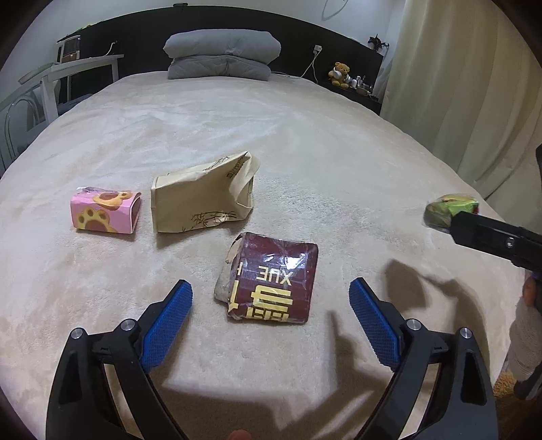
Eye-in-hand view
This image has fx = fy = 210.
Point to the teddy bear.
(340,72)
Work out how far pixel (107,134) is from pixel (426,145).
Looks like 1.796 meters.
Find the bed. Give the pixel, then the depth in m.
(305,135), 0.333 meters
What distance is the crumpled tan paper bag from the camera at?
Somewhere near 0.138 meters.
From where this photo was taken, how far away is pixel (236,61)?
It's 0.905 meters away.
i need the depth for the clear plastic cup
I can't see the clear plastic cup here.
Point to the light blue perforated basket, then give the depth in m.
I don't see a light blue perforated basket.
